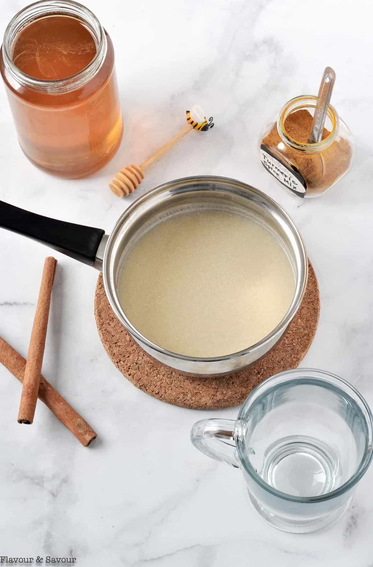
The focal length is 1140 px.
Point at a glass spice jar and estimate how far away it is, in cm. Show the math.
Pixel: (303, 154)
Opposite edges: (278, 114), (334, 183)
Apparent span = sqrt((334 - 278)**2 + (183 - 114)**2) = 89 px
Actual span ~ 7.7 cm
Depth = focal length * actual span / apparent span = 1140 * 7.7 / 89 = 98.6 cm
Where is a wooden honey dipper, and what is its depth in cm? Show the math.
Pixel: (137, 171)
Opposite edges: (113, 193), (204, 114)
Apparent span = sqrt((204 - 113)**2 + (193 - 114)**2) = 121 px
Actual span ~ 10.6 cm
Depth = focal length * actual span / apparent span = 1140 * 10.6 / 121 = 99.9 cm
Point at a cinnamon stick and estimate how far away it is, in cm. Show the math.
Pixel: (36, 346)
Opposite edges: (25, 423), (51, 256)
Apparent span = sqrt((51 - 25)**2 + (423 - 256)**2) = 169 px
Actual span ~ 14.1 cm
Depth = focal length * actual span / apparent span = 1140 * 14.1 / 169 = 95.1 cm
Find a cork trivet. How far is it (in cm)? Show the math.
Pixel: (200, 385)
Opposite edges: (115, 363), (307, 350)
Apparent span = sqrt((307 - 115)**2 + (363 - 350)**2) = 192 px
Actual span ~ 16.1 cm
Depth = focal length * actual span / apparent span = 1140 * 16.1 / 192 = 95.6 cm
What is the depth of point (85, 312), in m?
0.990
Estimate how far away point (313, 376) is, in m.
0.886
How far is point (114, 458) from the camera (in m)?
0.945
